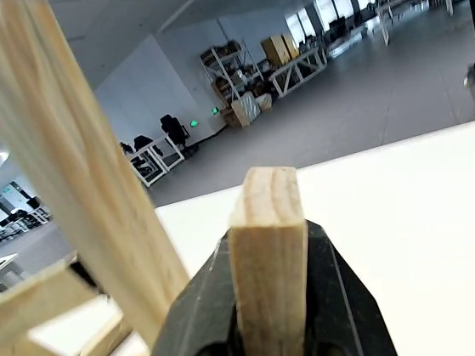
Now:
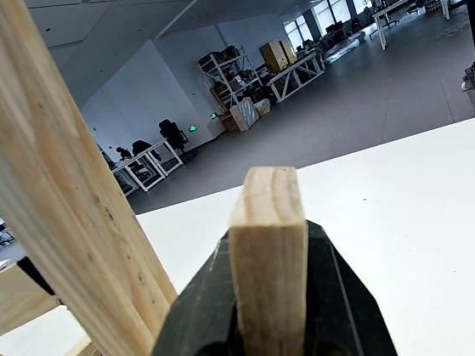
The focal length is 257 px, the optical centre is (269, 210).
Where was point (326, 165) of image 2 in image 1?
[328, 165]
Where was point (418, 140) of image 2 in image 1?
[415, 143]
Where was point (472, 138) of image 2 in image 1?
[465, 142]
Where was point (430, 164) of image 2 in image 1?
[425, 167]
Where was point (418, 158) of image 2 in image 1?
[414, 161]
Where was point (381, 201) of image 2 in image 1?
[379, 202]
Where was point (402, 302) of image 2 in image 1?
[395, 293]
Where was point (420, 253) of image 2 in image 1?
[412, 250]
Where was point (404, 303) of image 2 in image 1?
[396, 294]
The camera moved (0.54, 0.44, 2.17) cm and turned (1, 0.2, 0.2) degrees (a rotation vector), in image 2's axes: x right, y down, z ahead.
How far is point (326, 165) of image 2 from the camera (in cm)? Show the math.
In image 1: (328, 165)
Lens distortion: small
Corrected for the turn = (328, 165) rotated by (-1, -0.2, -0.2) degrees = (327, 169)
Shift in y = 169 − 165 = 4 px, too small to triangulate
Depth ≈ 40.5 cm
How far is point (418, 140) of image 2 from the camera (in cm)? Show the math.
In image 1: (415, 143)
Lens distortion: small
Corrected for the turn = (415, 143) rotated by (-1, -0.2, -0.2) degrees = (413, 147)
Shift in y = 147 − 140 = 7 px, too small to triangulate
Depth ≈ 32.7 cm
